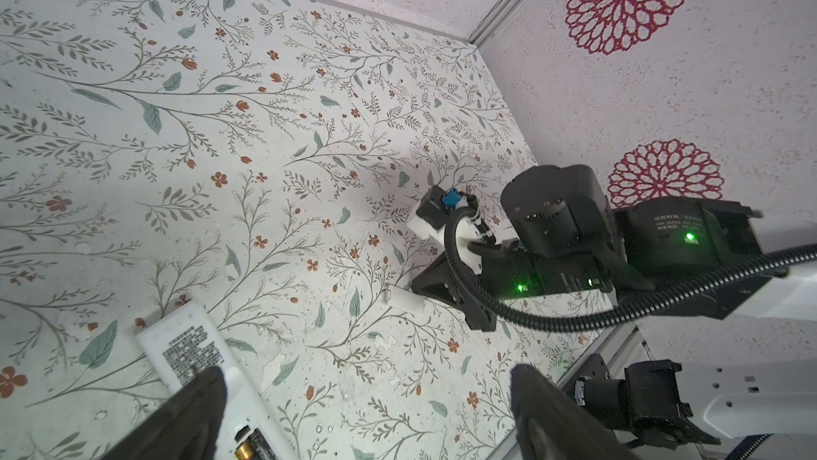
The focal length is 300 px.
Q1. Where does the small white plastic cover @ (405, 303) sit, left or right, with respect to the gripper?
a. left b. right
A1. b

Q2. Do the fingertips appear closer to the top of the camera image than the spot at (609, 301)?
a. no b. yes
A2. a

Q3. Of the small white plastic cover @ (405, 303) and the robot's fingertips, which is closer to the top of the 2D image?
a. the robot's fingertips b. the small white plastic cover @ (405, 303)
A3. b

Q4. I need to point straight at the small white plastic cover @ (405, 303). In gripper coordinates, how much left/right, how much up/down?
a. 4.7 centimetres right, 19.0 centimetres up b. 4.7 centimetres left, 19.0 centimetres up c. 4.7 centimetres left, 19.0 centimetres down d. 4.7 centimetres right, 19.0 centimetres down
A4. d

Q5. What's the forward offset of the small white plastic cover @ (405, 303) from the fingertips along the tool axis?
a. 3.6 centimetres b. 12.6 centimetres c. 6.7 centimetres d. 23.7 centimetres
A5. d

